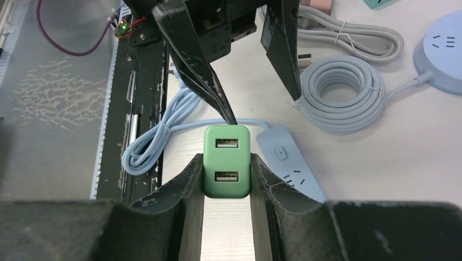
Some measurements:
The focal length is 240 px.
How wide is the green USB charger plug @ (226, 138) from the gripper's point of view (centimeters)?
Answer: 2.4 centimeters
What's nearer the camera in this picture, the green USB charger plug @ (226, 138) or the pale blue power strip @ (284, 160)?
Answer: The green USB charger plug
